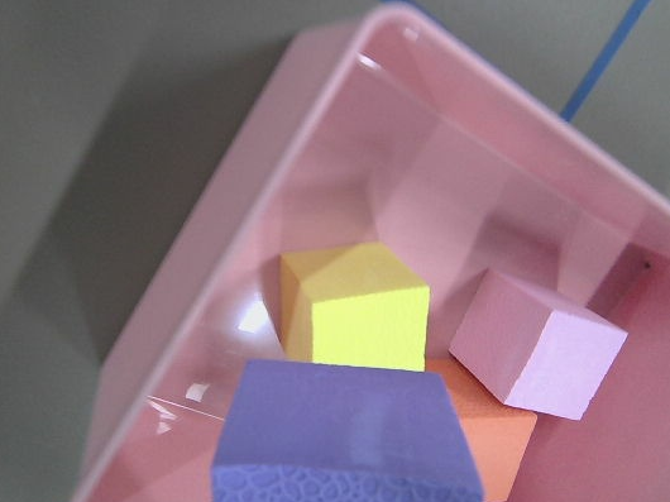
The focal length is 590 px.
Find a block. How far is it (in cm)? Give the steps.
Position in the image: (321, 439)
Edges: (220, 438), (463, 438)
Size in the image = 463 - 220 = 243 px
Physical size: about 5.3 cm
Distance = focal length * physical size / size in the image = 590 * 5.3 / 243 = 12.9 cm
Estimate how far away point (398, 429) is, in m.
0.13
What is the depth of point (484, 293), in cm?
36.7
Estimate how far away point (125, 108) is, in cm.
28.4
